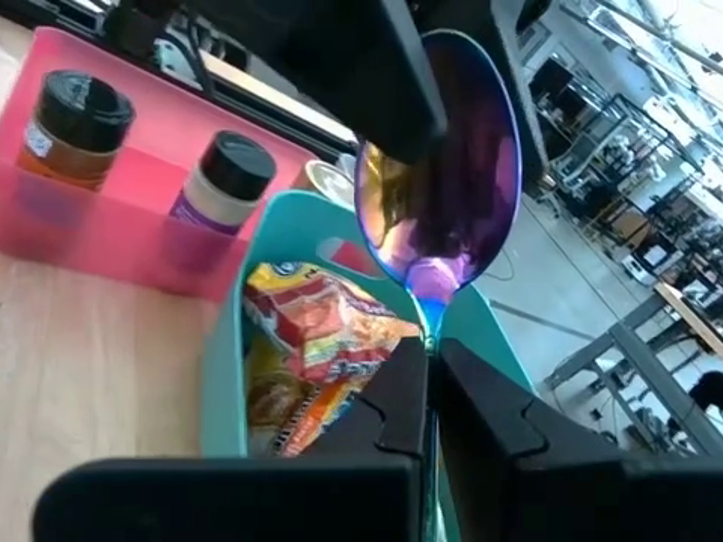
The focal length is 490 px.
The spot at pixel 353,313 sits 0.272 m from the camera.
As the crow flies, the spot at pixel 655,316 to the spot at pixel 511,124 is 2.859 m.
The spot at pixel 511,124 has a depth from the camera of 0.105 m.
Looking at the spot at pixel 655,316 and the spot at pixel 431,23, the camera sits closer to the spot at pixel 431,23.
